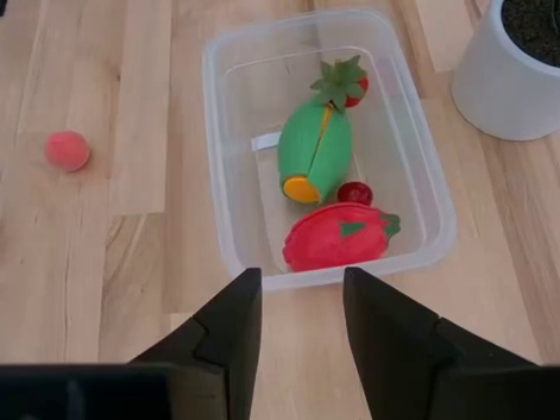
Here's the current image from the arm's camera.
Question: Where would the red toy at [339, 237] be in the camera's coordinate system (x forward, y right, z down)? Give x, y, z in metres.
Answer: (0.233, 0.040, 0.012)

